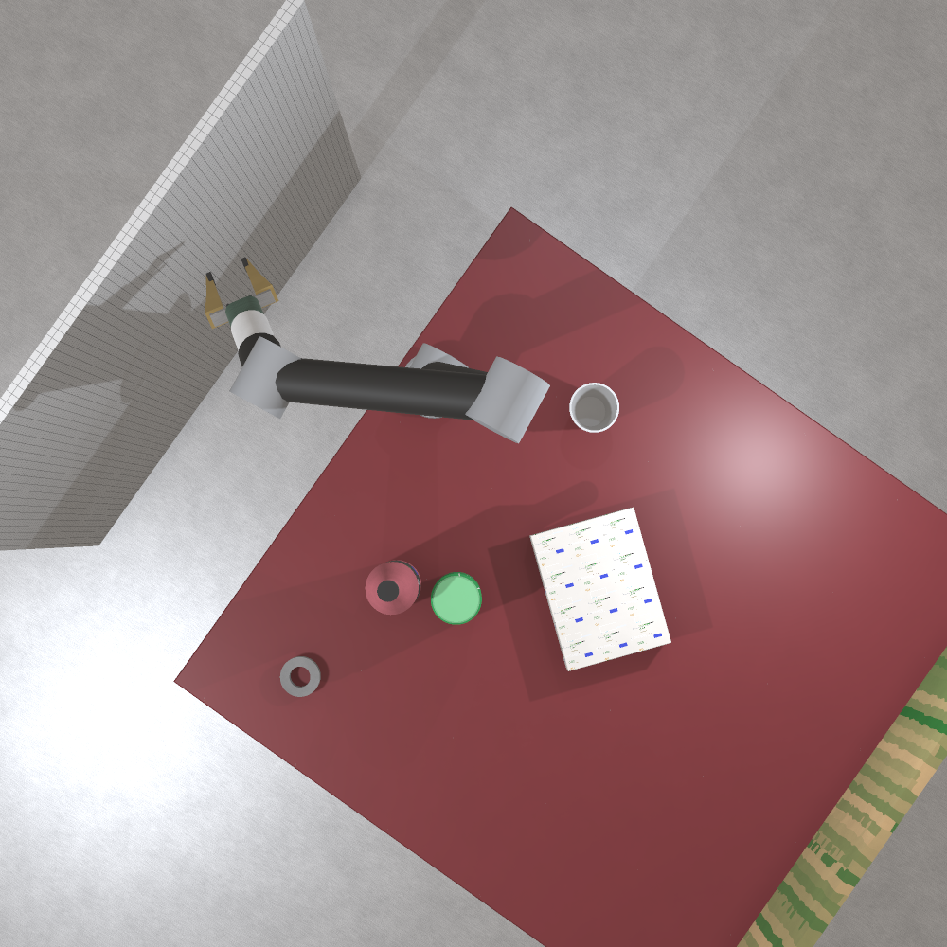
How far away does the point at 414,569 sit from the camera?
2.829m

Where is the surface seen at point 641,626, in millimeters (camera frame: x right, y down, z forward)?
(253, 230, 2828)

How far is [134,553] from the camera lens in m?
3.815

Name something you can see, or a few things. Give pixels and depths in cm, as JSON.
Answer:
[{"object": "jar", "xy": [456, 598], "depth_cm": 276.2}, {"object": "box", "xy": [600, 589], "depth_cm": 282.9}]

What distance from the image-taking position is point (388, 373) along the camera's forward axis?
2429mm

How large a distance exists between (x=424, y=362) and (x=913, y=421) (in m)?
1.434

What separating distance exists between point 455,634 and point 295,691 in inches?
10.23

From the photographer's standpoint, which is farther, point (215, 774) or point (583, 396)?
point (215, 774)

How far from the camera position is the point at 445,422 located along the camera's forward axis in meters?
2.901

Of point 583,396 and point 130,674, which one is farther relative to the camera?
point 130,674

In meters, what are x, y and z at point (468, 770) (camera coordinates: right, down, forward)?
(-0.008, 0.456, 2.885)

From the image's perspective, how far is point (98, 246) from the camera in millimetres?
3833

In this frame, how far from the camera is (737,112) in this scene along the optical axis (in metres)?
3.841

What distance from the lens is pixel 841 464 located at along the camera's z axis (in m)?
2.899

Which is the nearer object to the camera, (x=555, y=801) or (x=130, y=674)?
(x=555, y=801)

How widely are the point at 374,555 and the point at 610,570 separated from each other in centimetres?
36.5

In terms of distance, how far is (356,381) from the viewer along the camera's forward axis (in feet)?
8.001

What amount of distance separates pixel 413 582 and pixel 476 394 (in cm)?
41.9
